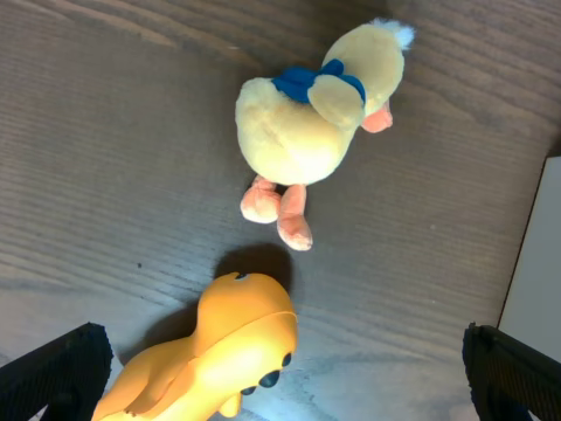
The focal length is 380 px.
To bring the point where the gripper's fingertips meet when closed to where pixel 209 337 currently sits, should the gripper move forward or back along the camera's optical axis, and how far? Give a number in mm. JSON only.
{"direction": "forward", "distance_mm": 119}

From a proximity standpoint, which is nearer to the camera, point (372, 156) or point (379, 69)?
point (379, 69)

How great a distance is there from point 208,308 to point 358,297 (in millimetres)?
113

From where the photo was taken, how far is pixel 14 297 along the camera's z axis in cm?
26.4

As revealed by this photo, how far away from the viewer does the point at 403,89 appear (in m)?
0.27

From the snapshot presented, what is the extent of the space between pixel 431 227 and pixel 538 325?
91mm

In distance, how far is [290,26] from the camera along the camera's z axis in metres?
0.27

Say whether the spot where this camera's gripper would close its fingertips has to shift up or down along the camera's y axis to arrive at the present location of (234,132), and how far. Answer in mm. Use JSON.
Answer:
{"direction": "up", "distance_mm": 89}

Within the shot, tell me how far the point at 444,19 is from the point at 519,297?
20.9 cm

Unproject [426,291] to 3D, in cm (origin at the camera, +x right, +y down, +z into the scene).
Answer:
(10.8, 6.0, 28.1)

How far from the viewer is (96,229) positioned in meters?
0.27

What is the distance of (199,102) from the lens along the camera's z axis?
0.27 meters

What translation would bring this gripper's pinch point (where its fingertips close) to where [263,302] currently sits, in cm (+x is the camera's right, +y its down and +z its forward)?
(-1.0, 1.9, 12.3)

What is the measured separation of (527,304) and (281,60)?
0.794ft

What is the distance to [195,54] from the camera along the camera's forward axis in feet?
0.87

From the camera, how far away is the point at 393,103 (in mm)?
273

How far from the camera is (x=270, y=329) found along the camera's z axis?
21.2 centimetres

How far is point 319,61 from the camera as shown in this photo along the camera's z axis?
26.9cm

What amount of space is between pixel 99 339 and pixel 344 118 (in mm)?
150

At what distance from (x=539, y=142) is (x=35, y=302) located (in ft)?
1.26

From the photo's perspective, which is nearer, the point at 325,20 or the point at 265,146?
the point at 265,146

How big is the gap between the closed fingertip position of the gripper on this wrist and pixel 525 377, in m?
0.05

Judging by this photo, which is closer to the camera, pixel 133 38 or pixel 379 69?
pixel 379 69

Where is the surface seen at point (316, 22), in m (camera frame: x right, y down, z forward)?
(0.025, -0.133, 0.268)

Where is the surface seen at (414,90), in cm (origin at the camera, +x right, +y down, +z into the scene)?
(9.7, -8.7, 27.4)
